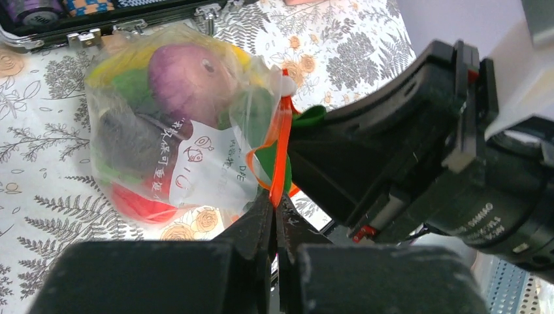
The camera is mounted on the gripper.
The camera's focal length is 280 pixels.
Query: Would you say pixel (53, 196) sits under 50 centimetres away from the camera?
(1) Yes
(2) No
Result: (1) Yes
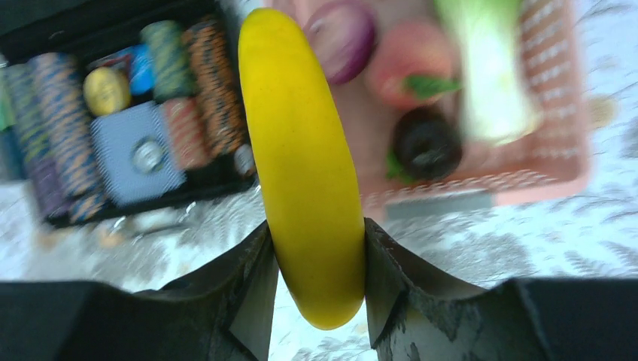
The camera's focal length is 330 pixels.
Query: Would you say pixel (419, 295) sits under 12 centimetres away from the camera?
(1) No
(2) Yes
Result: (2) Yes
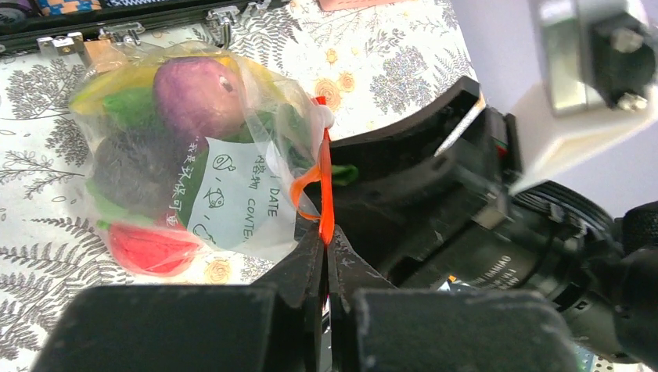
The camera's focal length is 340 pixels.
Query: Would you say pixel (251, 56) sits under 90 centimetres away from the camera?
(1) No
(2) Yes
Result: (2) Yes
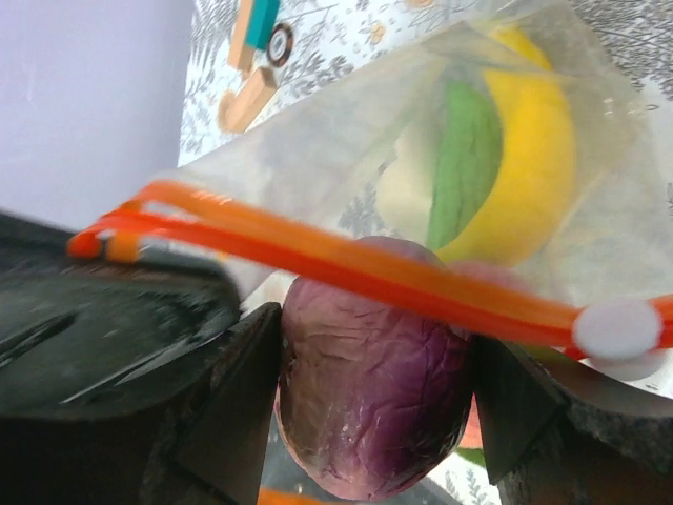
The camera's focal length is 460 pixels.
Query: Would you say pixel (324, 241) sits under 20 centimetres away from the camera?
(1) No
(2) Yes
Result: (2) Yes
